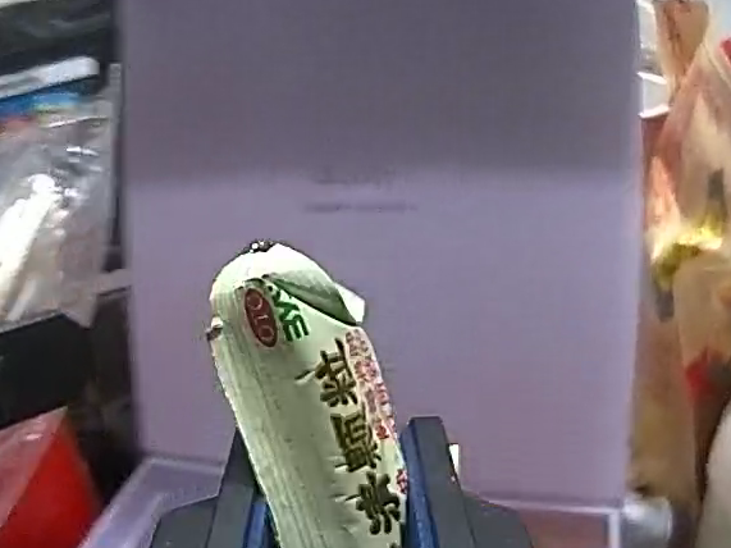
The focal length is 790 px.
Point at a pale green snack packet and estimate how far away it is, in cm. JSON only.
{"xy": [295, 360], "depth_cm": 9.6}
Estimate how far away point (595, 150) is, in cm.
28.1
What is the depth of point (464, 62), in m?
0.294
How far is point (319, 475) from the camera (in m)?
0.095
